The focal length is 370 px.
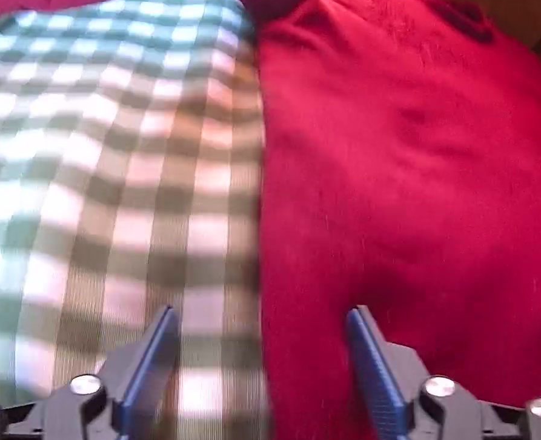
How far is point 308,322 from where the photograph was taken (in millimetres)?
122

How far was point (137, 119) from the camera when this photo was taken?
165 mm

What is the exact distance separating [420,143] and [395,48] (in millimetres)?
99

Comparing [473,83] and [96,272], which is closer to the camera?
[96,272]

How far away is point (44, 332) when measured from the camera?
101mm

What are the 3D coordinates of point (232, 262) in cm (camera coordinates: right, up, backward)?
(-1.4, -1.6, -13.8)

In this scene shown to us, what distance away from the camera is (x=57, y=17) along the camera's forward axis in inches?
7.60

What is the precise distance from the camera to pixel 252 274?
0.448 ft

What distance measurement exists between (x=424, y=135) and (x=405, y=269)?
0.093 metres

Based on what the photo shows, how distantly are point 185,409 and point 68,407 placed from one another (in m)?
0.050

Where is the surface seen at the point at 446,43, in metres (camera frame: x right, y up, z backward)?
(0.155, 0.155, -0.275)

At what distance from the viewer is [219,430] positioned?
4.22 inches

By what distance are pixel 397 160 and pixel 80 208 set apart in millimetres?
144

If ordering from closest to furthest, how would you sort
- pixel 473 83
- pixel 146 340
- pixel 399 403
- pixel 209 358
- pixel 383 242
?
pixel 399 403 → pixel 146 340 → pixel 209 358 → pixel 383 242 → pixel 473 83

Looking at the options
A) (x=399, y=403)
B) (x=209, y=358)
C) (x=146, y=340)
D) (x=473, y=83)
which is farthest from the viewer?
(x=473, y=83)

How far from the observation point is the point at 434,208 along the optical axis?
0.528ft

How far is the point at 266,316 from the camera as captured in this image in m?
0.123

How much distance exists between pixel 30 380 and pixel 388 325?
0.127 meters

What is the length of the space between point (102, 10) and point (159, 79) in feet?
0.298

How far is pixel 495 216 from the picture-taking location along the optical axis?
17.4 centimetres

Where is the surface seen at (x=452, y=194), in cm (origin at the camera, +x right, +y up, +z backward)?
(9.2, 1.3, -17.2)
